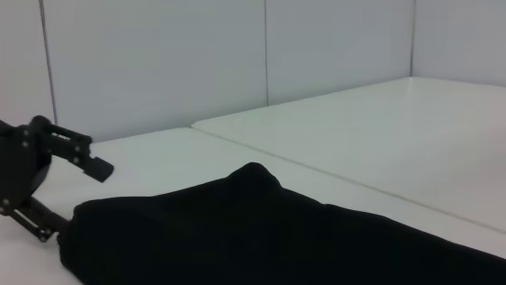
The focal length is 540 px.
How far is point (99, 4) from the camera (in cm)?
79.8
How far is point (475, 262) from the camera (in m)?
0.403
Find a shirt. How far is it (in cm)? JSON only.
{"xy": [291, 255], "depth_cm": 42.6}
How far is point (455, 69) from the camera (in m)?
1.125
